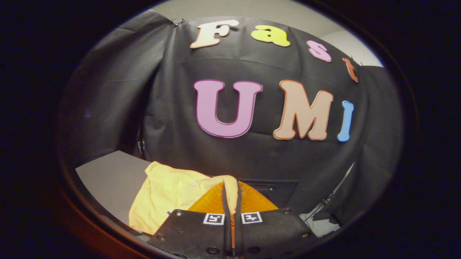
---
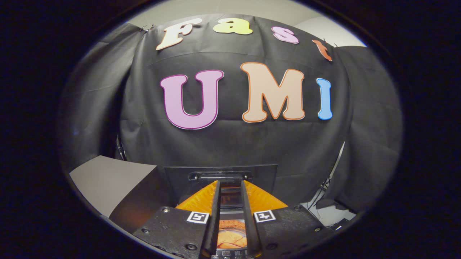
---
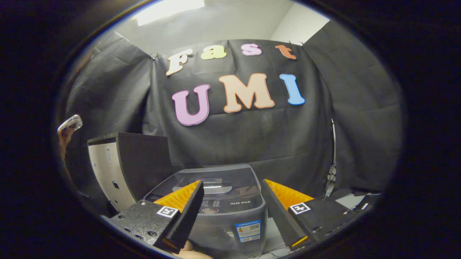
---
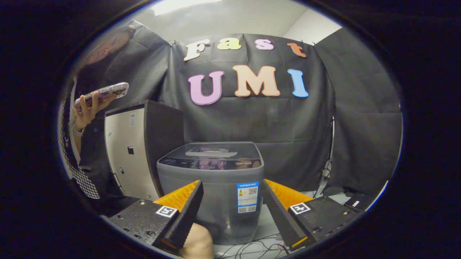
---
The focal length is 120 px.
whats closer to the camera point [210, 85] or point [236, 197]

Point [236, 197].

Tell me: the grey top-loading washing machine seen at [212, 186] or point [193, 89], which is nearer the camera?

The grey top-loading washing machine seen at [212, 186] is in front.

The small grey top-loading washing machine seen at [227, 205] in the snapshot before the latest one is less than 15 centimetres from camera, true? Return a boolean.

false

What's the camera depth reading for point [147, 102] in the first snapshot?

52.3 centimetres, roughly.

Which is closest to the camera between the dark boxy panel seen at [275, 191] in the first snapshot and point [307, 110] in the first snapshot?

That would be the dark boxy panel seen at [275, 191] in the first snapshot.

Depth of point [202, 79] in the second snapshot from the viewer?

Looks like 44.1 centimetres.

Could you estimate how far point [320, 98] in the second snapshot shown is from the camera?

Approximately 50.8 centimetres.

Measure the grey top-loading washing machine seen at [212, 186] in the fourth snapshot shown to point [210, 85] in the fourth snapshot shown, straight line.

roughly 81.5 centimetres

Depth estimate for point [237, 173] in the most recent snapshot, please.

I'd estimate 26.8 centimetres.

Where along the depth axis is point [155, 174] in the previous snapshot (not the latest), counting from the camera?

35.4 centimetres.

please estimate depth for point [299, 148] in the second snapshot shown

58.0 centimetres from the camera.

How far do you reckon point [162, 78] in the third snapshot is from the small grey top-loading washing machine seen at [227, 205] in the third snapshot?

The distance is about 116.4 centimetres.

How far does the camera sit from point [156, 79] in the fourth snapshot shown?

It's 78.6 centimetres away.

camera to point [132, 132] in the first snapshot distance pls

Somewhere near 50.5 centimetres.

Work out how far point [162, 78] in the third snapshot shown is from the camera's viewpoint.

About 81.1 centimetres from the camera.

